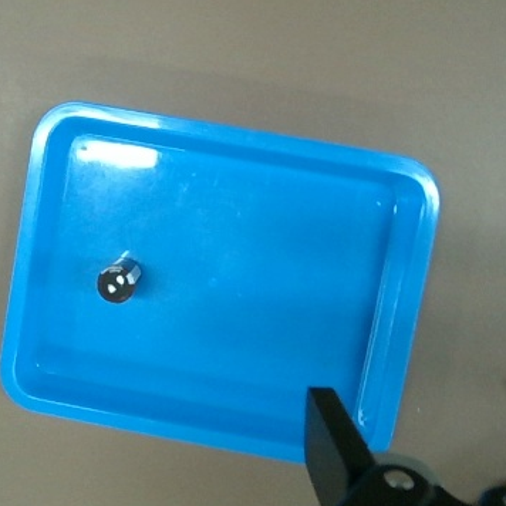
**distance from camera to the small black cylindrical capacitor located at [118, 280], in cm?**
43.5 cm.

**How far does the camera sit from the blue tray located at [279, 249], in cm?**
47.6 cm.

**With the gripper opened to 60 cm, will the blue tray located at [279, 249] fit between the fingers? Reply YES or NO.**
YES.

